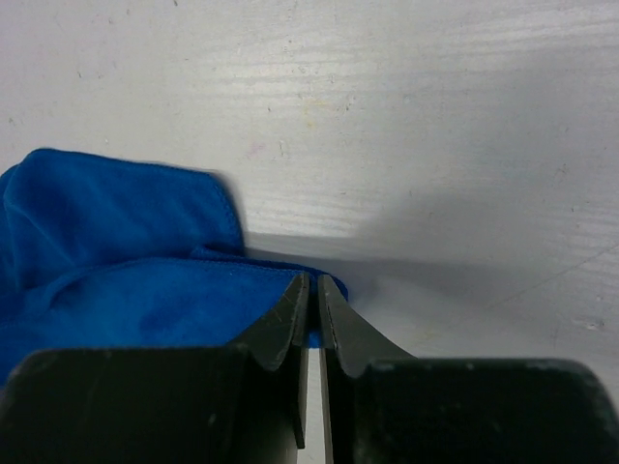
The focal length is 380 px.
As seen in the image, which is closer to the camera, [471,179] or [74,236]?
[471,179]

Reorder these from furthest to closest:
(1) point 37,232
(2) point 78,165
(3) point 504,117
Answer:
1. (1) point 37,232
2. (2) point 78,165
3. (3) point 504,117

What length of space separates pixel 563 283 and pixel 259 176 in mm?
127

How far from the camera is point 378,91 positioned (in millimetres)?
138

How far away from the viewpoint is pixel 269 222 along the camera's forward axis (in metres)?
0.179

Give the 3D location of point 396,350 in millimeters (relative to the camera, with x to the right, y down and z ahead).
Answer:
(17, 24, 81)

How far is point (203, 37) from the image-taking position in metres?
0.163

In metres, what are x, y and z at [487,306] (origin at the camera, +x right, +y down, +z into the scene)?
(0.066, 0.026, 0.145)

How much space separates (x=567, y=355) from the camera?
0.138 meters

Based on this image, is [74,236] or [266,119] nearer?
[266,119]

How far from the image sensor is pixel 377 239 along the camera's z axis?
0.157m

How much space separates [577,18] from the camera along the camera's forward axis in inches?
4.20

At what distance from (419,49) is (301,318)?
9.7 centimetres

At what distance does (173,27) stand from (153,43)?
15 mm

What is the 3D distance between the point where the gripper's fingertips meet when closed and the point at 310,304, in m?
0.013

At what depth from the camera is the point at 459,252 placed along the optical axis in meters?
0.143

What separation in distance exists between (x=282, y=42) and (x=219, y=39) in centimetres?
3.2

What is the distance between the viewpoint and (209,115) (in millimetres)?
175

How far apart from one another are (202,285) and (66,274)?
104mm

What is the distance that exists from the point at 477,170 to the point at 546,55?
3.9 centimetres

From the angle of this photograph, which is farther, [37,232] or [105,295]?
[37,232]

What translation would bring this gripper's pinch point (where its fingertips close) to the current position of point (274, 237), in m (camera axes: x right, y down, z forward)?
(-0.019, -0.018, 0.032)

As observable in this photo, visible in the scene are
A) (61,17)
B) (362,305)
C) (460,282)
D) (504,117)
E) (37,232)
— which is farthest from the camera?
(37,232)

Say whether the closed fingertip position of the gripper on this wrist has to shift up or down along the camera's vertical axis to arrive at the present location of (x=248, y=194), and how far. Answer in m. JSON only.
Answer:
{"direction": "up", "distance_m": 0.038}

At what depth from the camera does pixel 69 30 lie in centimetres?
19.9

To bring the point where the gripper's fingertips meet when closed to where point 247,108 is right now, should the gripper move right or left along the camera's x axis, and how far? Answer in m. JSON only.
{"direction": "left", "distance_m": 0.029}

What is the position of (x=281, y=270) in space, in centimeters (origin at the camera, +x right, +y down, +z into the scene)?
(-1.6, 1.5, 17.4)
